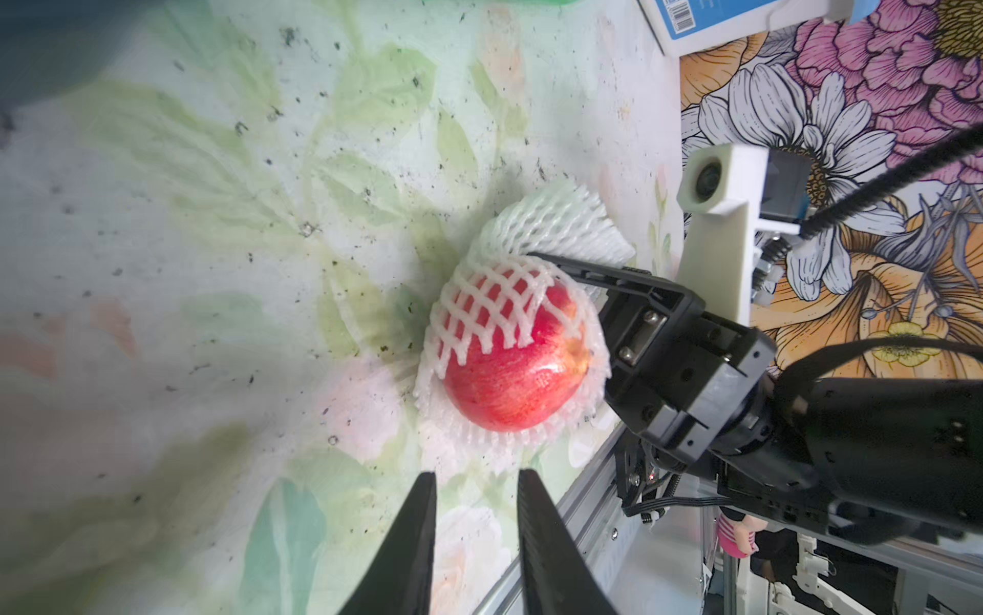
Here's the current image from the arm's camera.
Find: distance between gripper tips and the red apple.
1.4 in

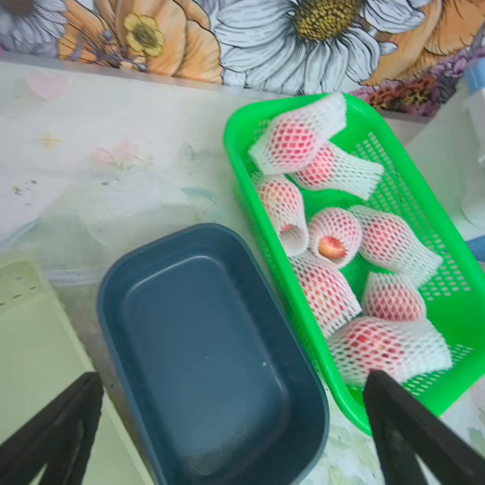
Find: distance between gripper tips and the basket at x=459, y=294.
15.4 in

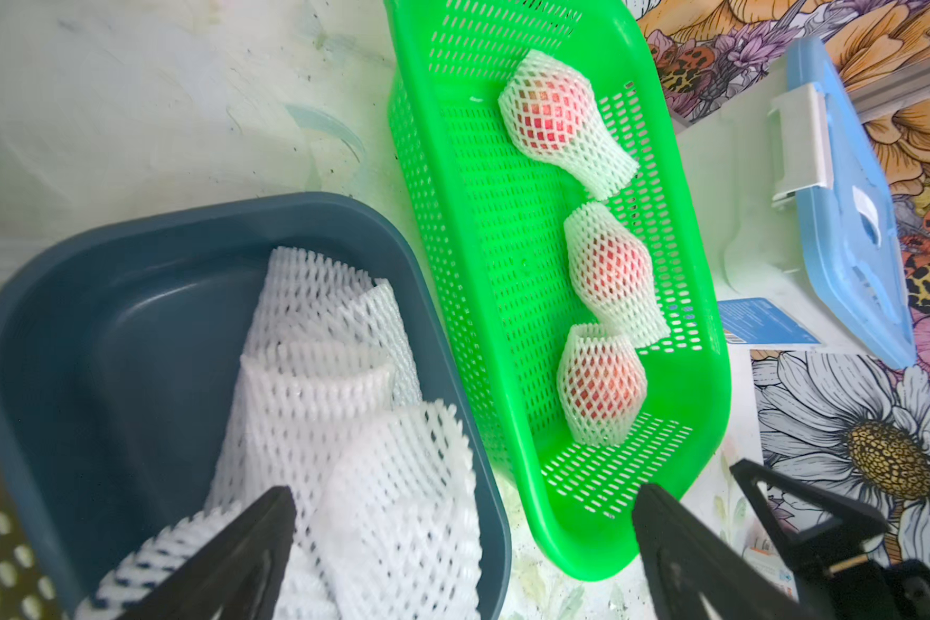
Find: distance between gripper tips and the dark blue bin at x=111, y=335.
7.6 in

